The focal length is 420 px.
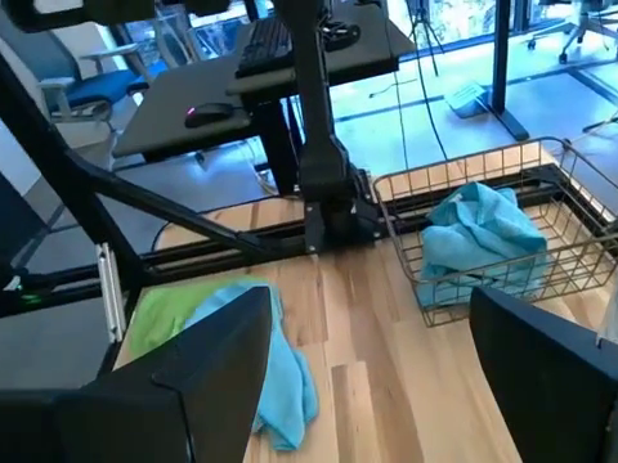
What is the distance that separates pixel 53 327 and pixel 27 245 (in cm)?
85.1

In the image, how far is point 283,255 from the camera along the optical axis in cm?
70.9

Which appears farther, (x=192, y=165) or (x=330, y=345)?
(x=192, y=165)

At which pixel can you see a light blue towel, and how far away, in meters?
[477, 232], 0.516 meters

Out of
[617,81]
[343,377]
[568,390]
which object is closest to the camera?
[568,390]

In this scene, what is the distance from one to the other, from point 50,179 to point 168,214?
0.514ft

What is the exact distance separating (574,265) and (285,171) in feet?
2.269

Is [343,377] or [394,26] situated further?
[394,26]

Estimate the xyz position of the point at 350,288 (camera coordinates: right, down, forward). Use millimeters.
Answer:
(64, 85, 622)

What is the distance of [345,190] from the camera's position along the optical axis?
628mm

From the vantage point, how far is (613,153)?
6.754 feet

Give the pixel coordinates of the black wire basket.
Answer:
[567, 232]

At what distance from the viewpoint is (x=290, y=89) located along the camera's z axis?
0.981m

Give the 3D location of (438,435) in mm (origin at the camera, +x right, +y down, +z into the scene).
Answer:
(138, 217, 433)

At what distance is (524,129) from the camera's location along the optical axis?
241.7 centimetres

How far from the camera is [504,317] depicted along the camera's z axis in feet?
0.279

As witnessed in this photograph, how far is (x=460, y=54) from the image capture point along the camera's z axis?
3.386 meters

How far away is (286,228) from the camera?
2.448ft

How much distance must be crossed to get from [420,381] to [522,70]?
3.245 meters
